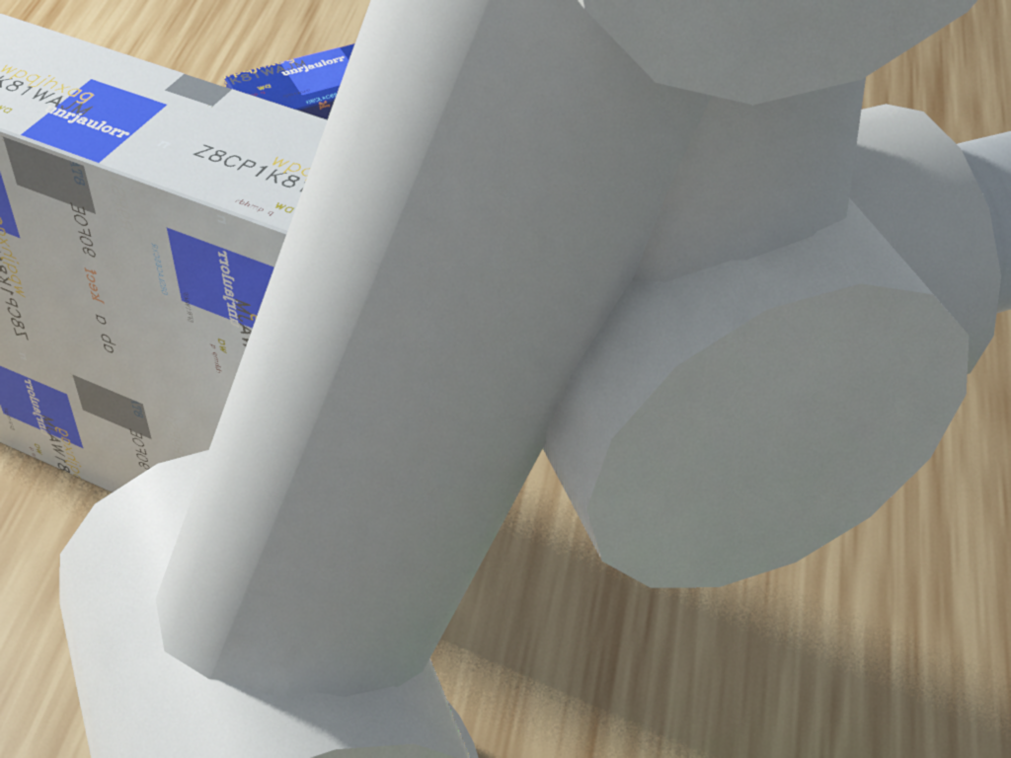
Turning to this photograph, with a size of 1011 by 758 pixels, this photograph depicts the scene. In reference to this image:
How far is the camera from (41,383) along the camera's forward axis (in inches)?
23.06

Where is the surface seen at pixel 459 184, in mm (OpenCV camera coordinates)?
(-9, -39, 291)

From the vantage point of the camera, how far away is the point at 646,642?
568mm

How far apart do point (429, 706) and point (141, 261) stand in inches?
7.57

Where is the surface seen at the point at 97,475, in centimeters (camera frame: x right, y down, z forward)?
(-17.2, 4.1, 61.5)

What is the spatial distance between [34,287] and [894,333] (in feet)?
1.10

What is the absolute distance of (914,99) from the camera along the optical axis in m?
0.83

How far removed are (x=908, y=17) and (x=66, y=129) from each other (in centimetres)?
31.2

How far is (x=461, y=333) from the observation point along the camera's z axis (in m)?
0.31

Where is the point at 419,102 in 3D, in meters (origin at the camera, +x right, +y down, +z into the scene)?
(-0.017, -0.055, 0.288)

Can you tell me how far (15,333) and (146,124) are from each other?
0.13 m

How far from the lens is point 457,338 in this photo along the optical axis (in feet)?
1.02

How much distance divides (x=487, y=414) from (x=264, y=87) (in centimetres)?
47.7

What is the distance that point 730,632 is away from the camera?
1.876 ft

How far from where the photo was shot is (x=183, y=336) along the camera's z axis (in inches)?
20.28

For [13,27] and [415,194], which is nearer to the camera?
[415,194]

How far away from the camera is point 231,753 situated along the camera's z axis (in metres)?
0.37

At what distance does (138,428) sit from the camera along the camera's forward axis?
57.3 cm

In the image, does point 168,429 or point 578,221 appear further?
point 168,429

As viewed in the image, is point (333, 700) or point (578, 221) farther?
point (333, 700)

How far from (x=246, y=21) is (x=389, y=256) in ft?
2.03

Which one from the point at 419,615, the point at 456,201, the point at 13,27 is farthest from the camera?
the point at 13,27

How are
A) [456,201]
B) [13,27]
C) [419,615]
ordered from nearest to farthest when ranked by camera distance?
[456,201]
[419,615]
[13,27]
